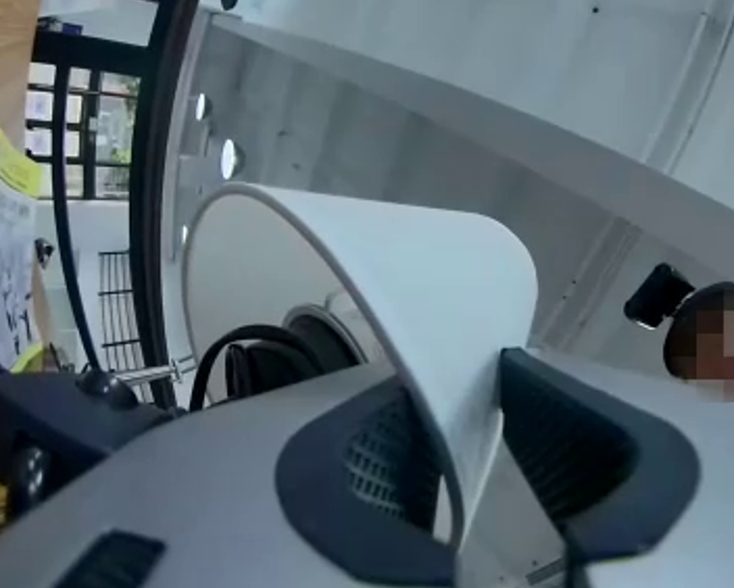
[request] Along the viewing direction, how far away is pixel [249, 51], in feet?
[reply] 15.8
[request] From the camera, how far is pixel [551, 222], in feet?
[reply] 7.4
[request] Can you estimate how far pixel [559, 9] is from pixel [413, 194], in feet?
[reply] 8.1
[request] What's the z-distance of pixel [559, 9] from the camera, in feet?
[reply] 5.4
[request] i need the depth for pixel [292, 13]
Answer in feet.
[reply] 12.0
